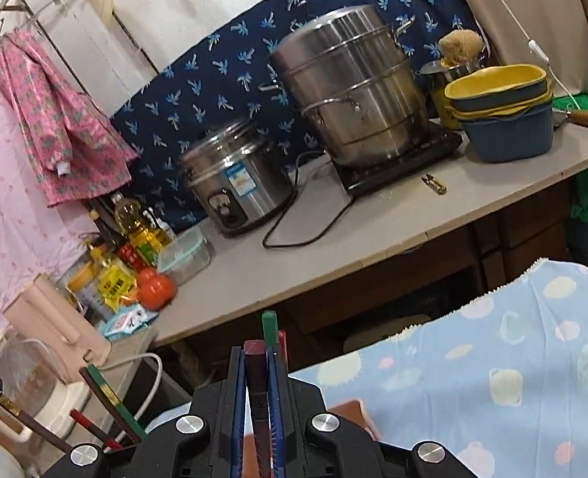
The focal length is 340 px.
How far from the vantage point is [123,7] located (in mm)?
903

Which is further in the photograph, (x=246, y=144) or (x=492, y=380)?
(x=246, y=144)

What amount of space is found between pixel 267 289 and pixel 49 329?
1.489 feet

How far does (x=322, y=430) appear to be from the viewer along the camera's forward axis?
2.69 inches

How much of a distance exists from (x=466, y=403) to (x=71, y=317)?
69.4 centimetres

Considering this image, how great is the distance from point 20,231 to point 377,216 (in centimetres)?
100.3

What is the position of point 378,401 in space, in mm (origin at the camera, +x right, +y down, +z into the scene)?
(91, 163, 316)

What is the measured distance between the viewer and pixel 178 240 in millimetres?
930

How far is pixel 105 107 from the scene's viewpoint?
1.080 meters

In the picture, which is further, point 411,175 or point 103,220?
point 103,220

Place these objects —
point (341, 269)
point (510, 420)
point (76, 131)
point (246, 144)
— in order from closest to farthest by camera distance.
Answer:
point (510, 420)
point (341, 269)
point (246, 144)
point (76, 131)

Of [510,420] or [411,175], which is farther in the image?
[411,175]

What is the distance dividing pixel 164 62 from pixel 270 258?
32.68 inches

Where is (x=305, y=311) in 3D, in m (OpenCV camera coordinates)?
(0.026, 0.155, 0.722)

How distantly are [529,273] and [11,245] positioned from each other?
120.0 cm

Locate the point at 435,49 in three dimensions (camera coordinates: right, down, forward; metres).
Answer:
(0.408, -0.539, 0.798)

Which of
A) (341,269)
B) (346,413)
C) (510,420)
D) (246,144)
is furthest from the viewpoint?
(246,144)

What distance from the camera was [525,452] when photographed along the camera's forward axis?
0.198m

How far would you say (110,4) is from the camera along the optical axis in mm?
714

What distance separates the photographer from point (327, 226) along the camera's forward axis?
696 mm

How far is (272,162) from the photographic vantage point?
85.6cm

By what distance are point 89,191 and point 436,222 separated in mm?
1040

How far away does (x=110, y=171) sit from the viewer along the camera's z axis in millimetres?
1022
